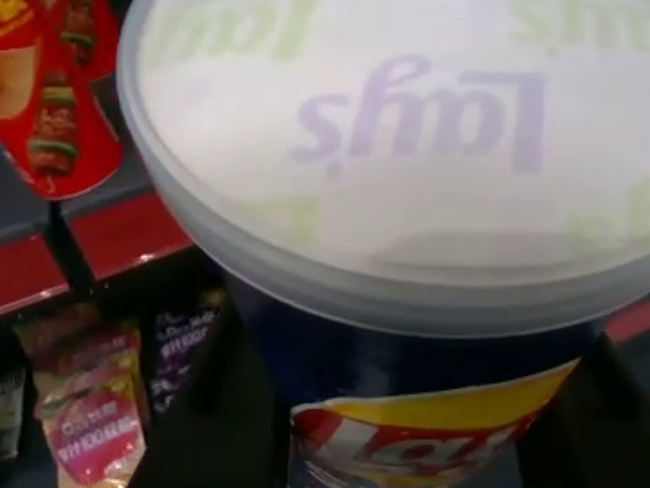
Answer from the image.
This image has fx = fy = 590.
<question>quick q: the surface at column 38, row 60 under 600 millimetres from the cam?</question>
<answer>yep</answer>
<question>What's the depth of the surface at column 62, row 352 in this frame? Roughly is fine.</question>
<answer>814 millimetres</answer>
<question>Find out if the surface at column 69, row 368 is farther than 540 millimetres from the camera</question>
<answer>yep</answer>
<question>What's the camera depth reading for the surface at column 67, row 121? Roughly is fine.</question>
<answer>351 millimetres</answer>
